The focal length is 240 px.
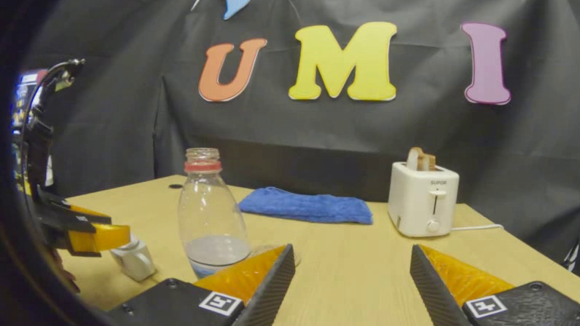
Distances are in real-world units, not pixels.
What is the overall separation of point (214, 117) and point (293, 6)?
1.959 feet

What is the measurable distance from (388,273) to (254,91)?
790 mm

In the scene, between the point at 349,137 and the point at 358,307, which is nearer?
the point at 358,307

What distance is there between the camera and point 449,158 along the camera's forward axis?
1.909ft

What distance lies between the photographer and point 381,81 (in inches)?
25.68

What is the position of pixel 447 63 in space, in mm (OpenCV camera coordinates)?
(447, -349, 546)

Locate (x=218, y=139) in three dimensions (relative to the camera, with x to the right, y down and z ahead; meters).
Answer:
(-0.290, -0.106, 0.935)

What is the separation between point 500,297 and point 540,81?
817 mm

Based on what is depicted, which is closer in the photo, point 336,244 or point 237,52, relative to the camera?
point 336,244

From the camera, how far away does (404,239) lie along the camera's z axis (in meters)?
0.424

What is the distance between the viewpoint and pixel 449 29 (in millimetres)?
529

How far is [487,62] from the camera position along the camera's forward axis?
0.476 meters

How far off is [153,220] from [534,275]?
780 mm

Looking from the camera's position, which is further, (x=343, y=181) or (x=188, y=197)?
(x=343, y=181)

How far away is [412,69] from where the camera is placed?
60.5 centimetres

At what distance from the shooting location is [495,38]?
0.443m

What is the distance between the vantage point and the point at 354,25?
675mm
